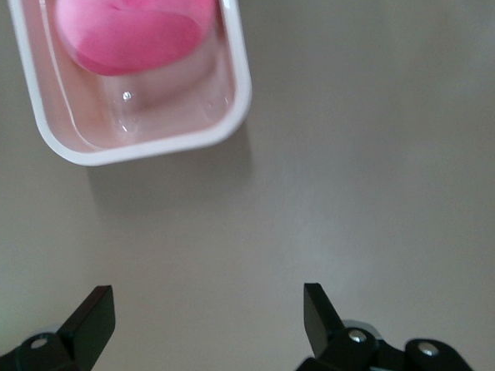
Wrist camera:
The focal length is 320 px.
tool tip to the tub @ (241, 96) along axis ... 18.1cm
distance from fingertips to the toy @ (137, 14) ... 30.3cm
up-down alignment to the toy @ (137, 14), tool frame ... up 20.7cm
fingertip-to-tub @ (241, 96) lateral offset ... right 2.4cm
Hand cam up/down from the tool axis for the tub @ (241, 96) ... up
